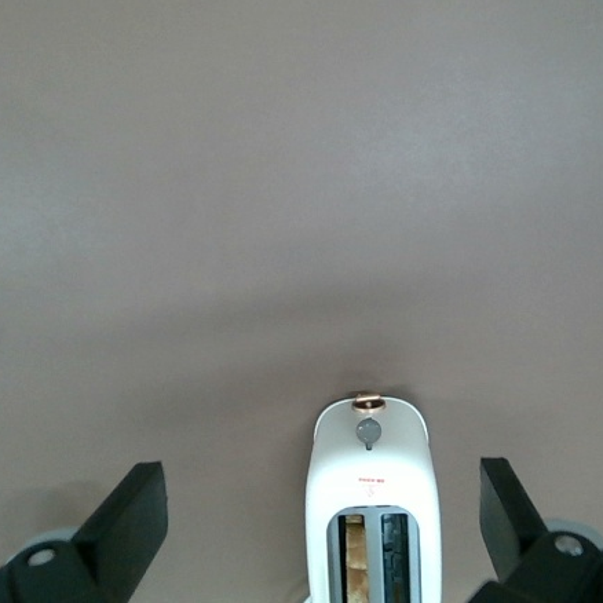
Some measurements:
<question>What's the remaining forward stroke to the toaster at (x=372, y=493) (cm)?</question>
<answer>Something like 31.3 cm.</answer>
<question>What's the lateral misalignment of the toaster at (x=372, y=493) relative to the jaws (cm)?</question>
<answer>2.7 cm right, roughly.</answer>
